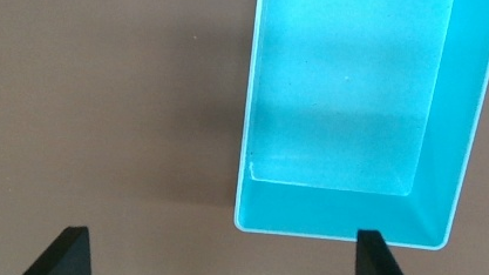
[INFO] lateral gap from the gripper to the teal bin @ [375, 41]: 15.8cm to the right.
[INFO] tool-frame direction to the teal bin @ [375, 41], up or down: Up.
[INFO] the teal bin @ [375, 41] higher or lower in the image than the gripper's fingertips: Higher.
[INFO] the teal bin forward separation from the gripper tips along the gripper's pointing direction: 39.2cm.
